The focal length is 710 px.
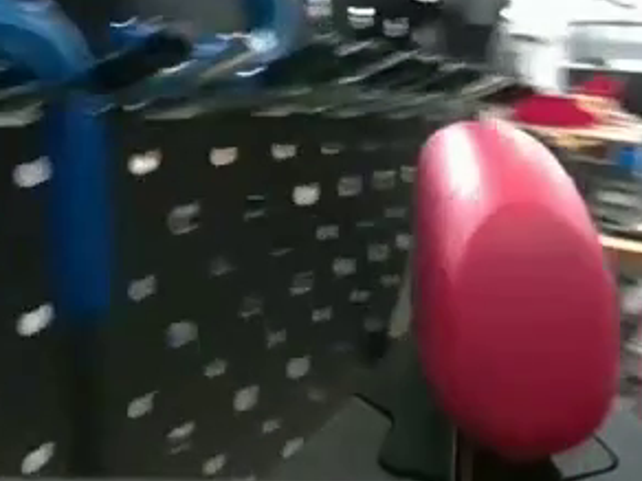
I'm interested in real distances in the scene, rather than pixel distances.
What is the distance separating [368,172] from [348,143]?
18 millimetres

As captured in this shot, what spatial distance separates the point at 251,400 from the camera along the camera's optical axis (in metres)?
0.192

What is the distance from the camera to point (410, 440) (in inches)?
2.55

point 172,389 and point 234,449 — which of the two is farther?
point 234,449

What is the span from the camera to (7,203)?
0.388 feet

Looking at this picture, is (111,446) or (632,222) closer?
(111,446)

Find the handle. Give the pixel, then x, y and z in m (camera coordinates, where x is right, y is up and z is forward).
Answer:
(513,286), at (0.017, -0.004, 0.062)

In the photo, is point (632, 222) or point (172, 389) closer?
point (172, 389)

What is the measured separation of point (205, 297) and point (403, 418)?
10.4 cm

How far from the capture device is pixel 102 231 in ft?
0.434

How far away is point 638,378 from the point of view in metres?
2.599

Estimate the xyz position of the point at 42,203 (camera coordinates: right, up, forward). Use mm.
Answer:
(-46, 6, 124)

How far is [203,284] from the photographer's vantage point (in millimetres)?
166

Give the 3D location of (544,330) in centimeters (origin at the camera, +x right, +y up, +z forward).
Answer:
(2.0, -0.8, 6.1)

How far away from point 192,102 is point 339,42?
6.6 cm

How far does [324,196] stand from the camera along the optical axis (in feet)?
0.680

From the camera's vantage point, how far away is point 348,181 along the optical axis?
8.54 inches
